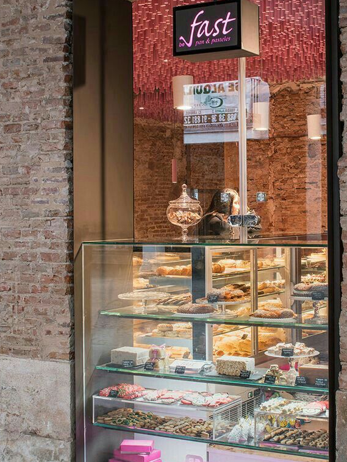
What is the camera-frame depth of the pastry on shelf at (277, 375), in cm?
419.1
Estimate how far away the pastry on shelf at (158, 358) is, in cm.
464.1
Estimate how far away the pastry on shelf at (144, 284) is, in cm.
472.3
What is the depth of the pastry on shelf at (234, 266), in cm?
424.2
